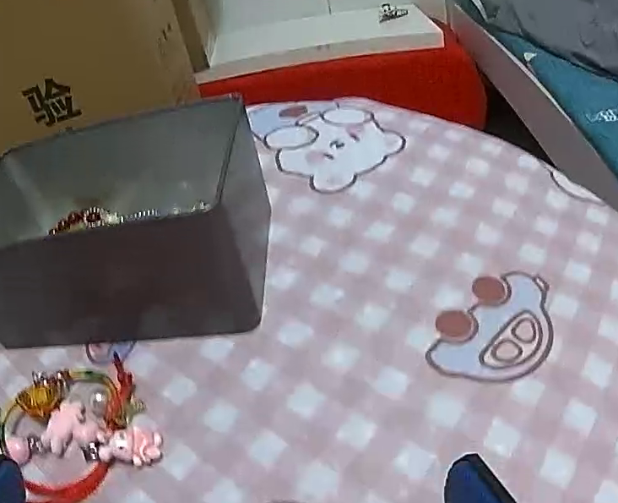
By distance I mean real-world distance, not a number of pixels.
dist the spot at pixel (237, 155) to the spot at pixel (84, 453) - 5.4 inches
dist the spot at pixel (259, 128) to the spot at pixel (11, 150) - 6.4 inches
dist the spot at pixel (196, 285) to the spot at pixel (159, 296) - 0.7 inches
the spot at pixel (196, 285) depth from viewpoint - 8.0 inches
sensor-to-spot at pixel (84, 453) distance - 7.1 inches
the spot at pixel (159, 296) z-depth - 8.1 inches
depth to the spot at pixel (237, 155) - 8.4 inches
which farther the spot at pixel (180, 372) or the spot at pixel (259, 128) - the spot at pixel (259, 128)
